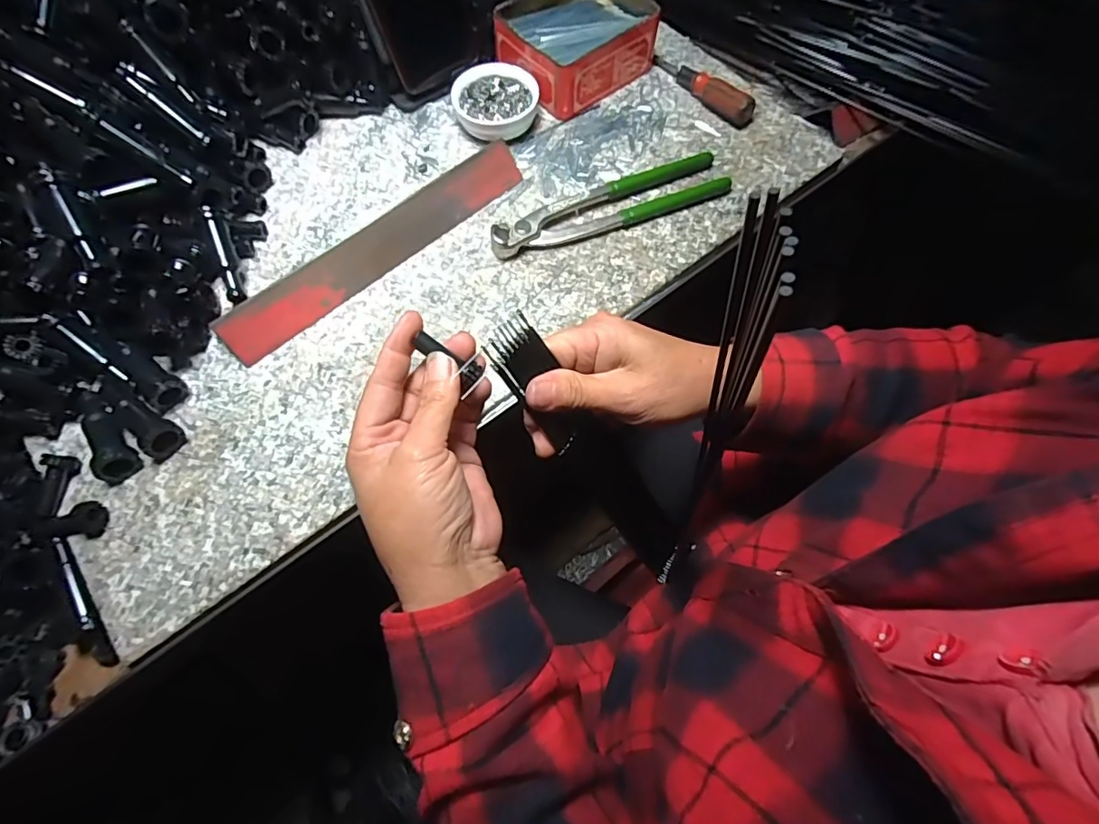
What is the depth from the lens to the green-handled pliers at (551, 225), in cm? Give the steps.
Edges: (490, 240), (711, 166)
Actual span across the line of sight ≈ 18.4 cm
Span in pixels = sqrt((711 - 490)^2 + (240 - 166)^2) = 233 px
Focal length ≈ 520 px
Depth = focal length * actual span / span in pixels = 520 * 18.4 / 233 = 41.1 cm
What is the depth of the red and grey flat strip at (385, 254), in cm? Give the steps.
Edges: (227, 346), (513, 155)
Actual span across the line of sight ≈ 25.8 cm
Span in pixels = sqrt((513 - 227)^2 + (346 - 155)^2) = 344 px
Depth = focal length * actual span / span in pixels = 520 * 25.8 / 344 = 39.0 cm
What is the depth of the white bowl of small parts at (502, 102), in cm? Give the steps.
Edges: (450, 100), (538, 100)
Actual span across the line of sight ≈ 7.6 cm
Span in pixels = 538 - 450 = 88 px
Depth = focal length * actual span / span in pixels = 520 * 7.6 / 88 = 44.9 cm
